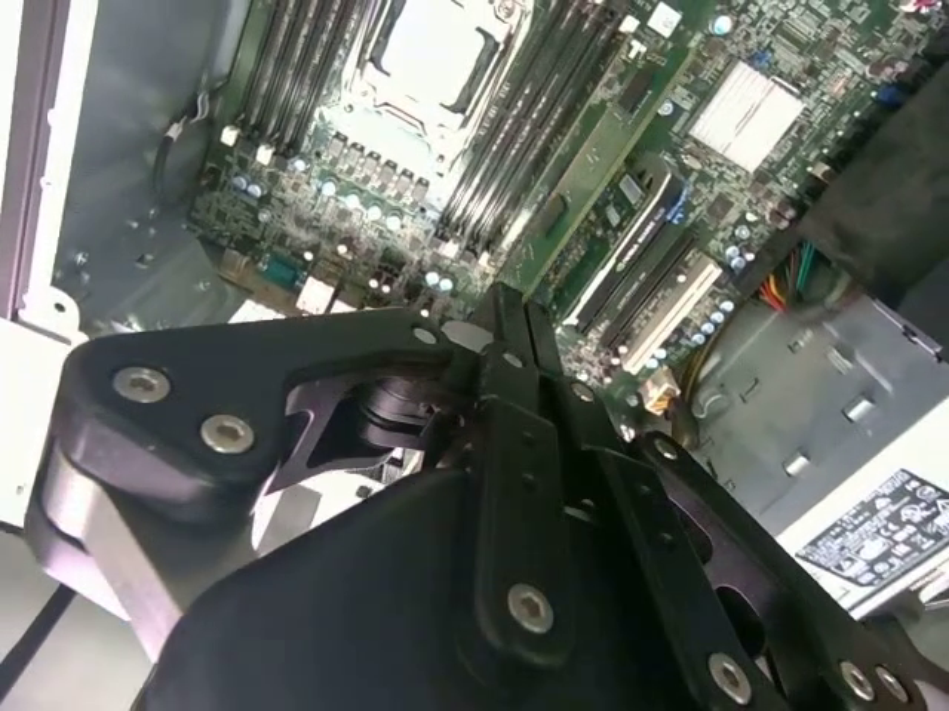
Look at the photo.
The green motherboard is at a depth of 30.6 cm.
